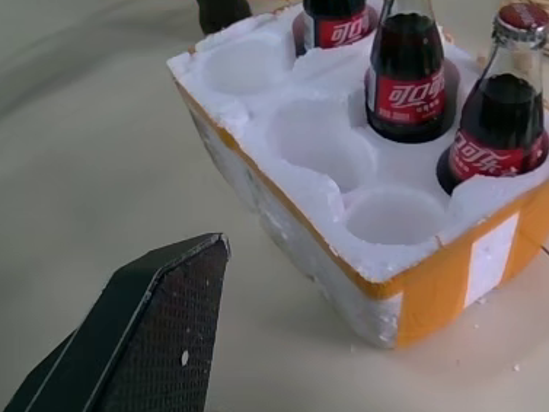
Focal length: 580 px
Between the surface at x=386, y=277 and the surface at x=316, y=189, the more distant from the lens is the surface at x=316, y=189.
Seen from the camera, the surface at x=441, y=370 lies at a depth of thirty-four centimetres.
Between the surface at x=181, y=264 and the surface at x=511, y=15, the object deeper in the scene is the surface at x=511, y=15.
The real-world distance between the surface at x=441, y=370 and the surface at x=316, y=189 is approximately thirteen centimetres.
Relative to the camera, the surface at x=526, y=395 sits at a depth of thirty-two centimetres.
The camera depth at the surface at x=271, y=236 is forty-two centimetres.
From the surface at x=386, y=277 to the surface at x=181, y=264 it is twenty-one centimetres.
